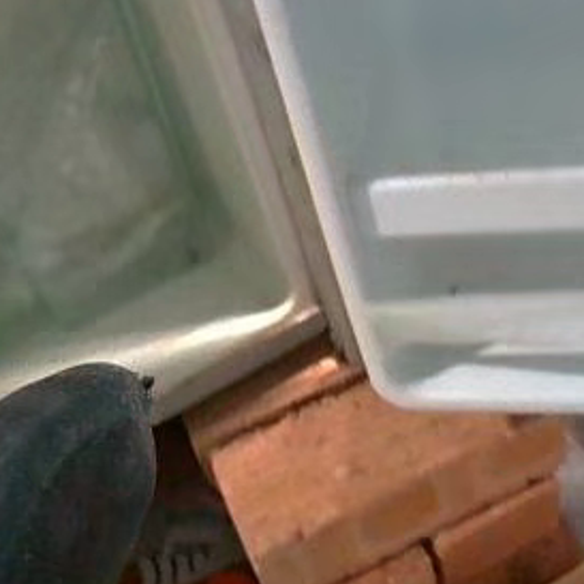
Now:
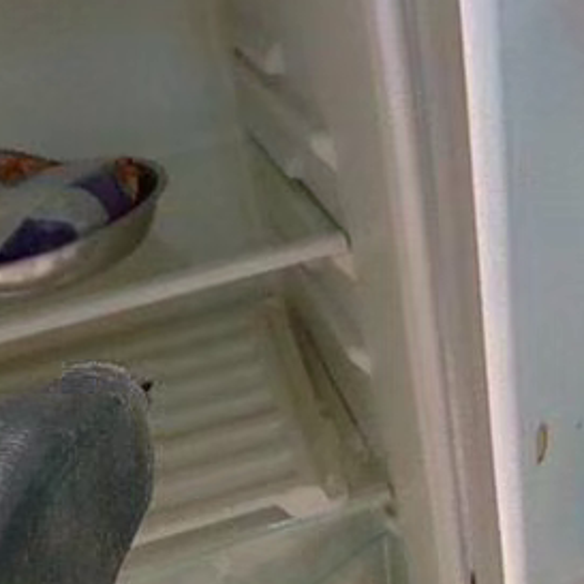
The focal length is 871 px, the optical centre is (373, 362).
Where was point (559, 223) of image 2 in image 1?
out of view
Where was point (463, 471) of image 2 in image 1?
out of view
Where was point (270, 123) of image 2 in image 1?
out of view
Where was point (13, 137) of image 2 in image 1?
out of view
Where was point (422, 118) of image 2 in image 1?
out of view
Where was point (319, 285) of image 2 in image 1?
out of view
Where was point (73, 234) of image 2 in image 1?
out of view
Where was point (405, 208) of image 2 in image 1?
out of view
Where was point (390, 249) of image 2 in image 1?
out of view
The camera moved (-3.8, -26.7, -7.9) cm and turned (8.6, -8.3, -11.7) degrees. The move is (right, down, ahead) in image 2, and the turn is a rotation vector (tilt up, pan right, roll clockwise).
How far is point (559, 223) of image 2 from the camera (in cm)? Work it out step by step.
In image 1: out of view, so can't triangulate
Estimated depth ≈ 25.4 cm
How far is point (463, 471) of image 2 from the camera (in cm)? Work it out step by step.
In image 1: out of view, so can't triangulate
Estimated depth ≈ 43.1 cm
